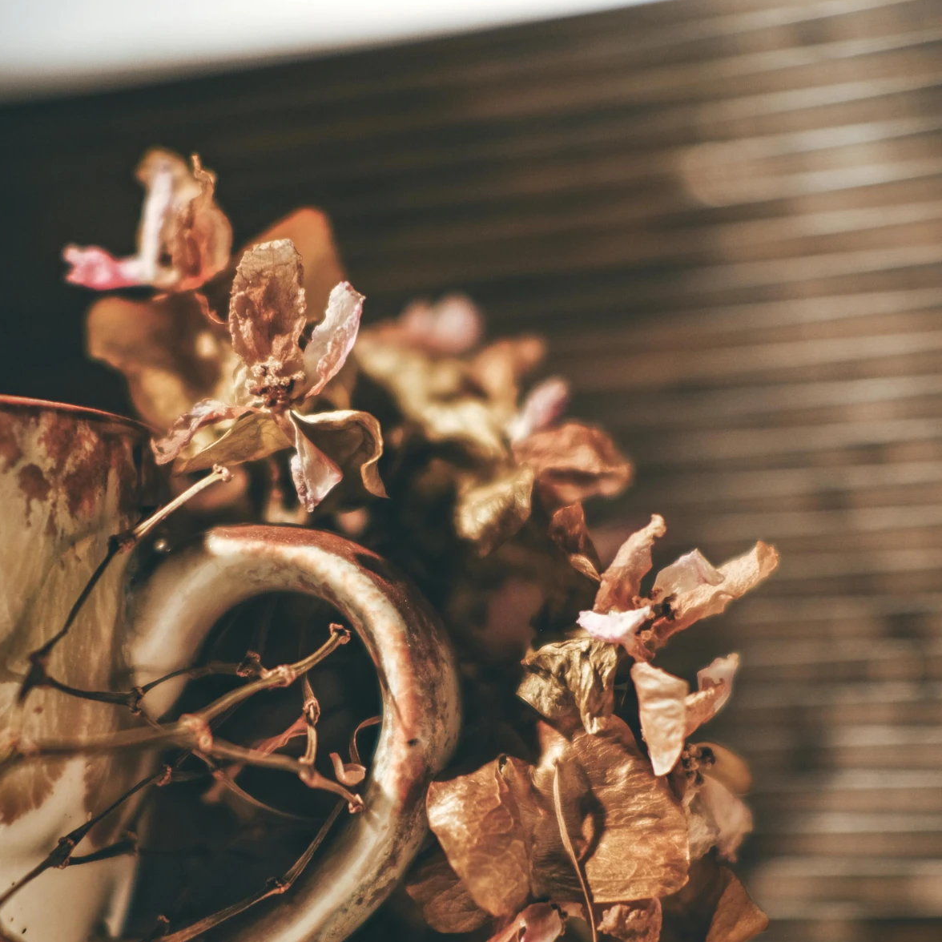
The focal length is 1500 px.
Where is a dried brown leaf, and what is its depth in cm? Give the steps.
Position in the image: (617, 823)
Edges: (608, 721), (629, 899)
Size in pixels = sqrt((629 - 608)**2 + (899 - 721)**2) = 179 px
True size ~ 2.0 cm
Distance = focal length * true size / size in pixels = 1500 * 2.0 / 179 = 16.8 cm
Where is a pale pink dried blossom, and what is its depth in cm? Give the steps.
Position in the image: (283, 384)
Edges: (283, 240), (303, 506)
Size in pixels = sqrt((303 - 283)**2 + (506 - 240)**2) = 267 px
True size ~ 3.0 cm
Distance = focal length * true size / size in pixels = 1500 * 3.0 / 267 = 16.9 cm
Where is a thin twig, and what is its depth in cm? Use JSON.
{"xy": [580, 883], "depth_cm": 16.3}
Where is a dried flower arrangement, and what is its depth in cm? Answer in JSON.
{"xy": [533, 670], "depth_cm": 17.2}
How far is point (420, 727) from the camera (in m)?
0.162
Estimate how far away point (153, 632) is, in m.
0.168
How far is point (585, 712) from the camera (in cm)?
16.5
